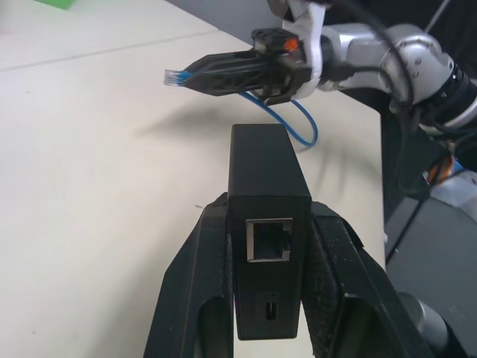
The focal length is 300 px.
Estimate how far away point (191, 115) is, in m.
0.321
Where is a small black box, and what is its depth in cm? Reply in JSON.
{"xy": [269, 204], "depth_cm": 7.1}
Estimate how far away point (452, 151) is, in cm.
34.6
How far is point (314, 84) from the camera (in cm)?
26.6
